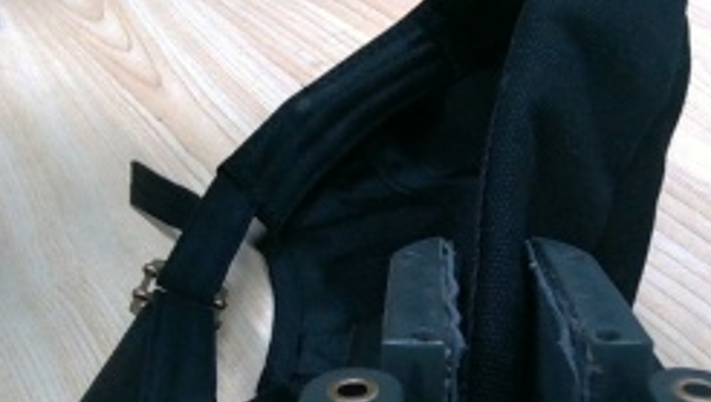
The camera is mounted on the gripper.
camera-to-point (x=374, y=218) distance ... 8.8in.
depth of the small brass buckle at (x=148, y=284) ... 8.7in.
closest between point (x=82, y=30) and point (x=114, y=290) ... Point (x=114, y=290).
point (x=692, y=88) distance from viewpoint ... 11.8in.
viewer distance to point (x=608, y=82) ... 5.2in.
